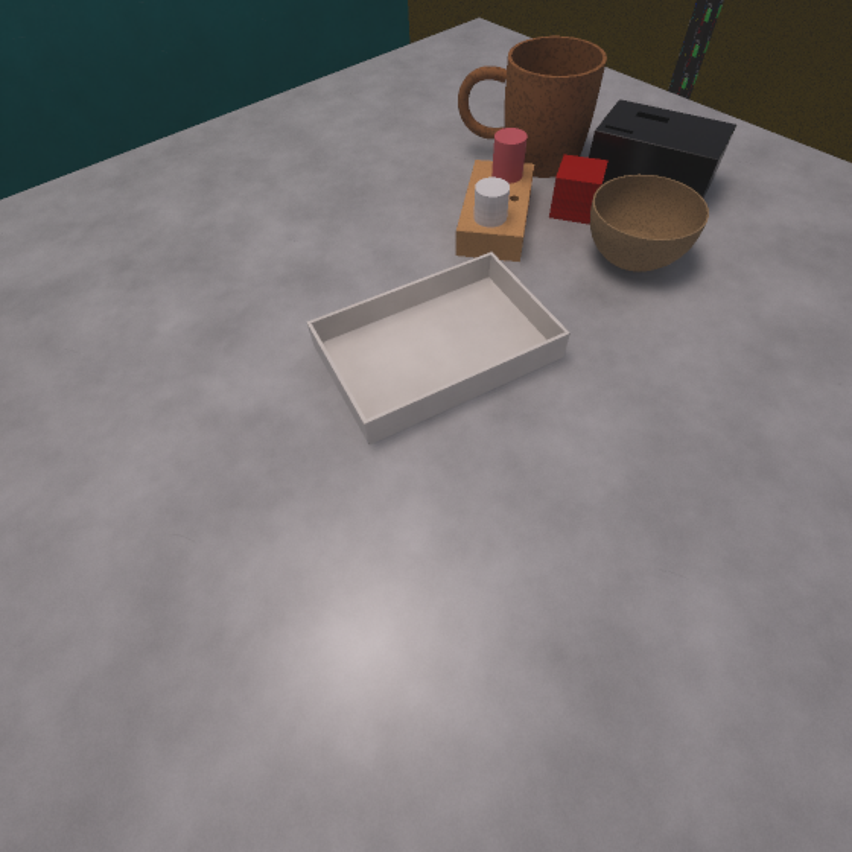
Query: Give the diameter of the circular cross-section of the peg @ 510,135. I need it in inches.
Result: 1.0 inches.
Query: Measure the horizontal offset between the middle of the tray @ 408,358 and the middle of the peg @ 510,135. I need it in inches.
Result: 7.4 inches.
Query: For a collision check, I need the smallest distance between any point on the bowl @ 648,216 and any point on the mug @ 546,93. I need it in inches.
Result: 3.1 inches.
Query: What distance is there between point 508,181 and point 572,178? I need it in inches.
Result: 2.1 inches.
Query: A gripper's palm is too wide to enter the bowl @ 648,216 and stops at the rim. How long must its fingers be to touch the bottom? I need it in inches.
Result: 1.5 inches.
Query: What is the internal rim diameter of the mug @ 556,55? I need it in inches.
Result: 2.9 inches.
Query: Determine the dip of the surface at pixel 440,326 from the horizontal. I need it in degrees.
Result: 0°.
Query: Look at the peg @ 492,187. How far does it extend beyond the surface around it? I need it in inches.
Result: 1.0 inches.
